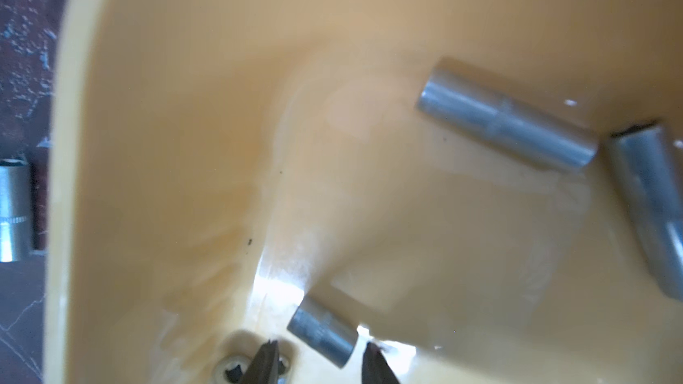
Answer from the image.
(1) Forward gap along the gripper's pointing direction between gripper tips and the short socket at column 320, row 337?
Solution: 0.9 centimetres.
